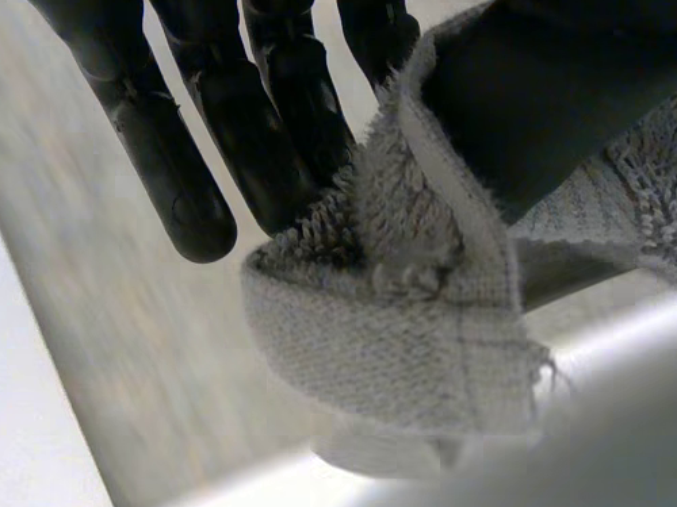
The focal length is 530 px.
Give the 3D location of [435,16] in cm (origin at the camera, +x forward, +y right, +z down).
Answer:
(57.6, 10.7, -26.1)

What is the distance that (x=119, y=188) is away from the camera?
22.12 inches

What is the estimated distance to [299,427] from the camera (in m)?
0.58

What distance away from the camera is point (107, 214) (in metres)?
0.56

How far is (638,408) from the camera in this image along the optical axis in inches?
15.86

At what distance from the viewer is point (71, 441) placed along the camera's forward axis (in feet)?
1.76

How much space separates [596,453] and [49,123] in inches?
23.10

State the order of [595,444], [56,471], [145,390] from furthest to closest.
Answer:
[145,390]
[56,471]
[595,444]

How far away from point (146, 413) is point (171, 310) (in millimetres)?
113

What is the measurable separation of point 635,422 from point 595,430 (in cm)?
2.9

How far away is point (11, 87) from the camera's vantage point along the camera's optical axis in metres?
0.55

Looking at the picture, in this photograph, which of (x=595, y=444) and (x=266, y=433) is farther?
(x=266, y=433)

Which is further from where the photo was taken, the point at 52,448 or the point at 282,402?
the point at 282,402

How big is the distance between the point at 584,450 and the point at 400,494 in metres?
0.14

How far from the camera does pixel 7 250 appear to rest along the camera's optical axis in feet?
1.83

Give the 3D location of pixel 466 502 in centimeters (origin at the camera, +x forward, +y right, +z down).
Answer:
(37.4, 9.1, 17.6)

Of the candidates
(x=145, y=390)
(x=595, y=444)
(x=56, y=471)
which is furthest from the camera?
(x=145, y=390)

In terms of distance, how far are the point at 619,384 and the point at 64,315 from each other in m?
0.54

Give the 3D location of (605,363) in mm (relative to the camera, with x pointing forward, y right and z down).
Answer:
(501, 257, 105)

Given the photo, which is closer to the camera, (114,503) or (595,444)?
(595,444)

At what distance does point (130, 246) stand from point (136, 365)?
126mm

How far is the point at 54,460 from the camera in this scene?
50.1cm

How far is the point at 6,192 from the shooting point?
55.6 centimetres
